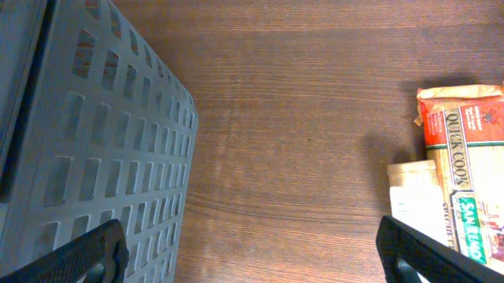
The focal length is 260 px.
(1) How far is the grey slotted basket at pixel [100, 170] from my fingertips? A rough figure will do. Tell me briefly.
Solution: It's 0.13 m.
